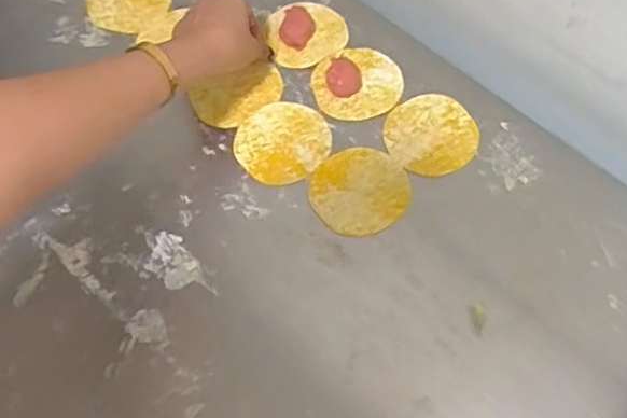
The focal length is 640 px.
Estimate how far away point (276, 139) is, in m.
0.572
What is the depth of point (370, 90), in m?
0.595
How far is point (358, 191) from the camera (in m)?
0.554
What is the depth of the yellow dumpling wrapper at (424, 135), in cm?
58.4
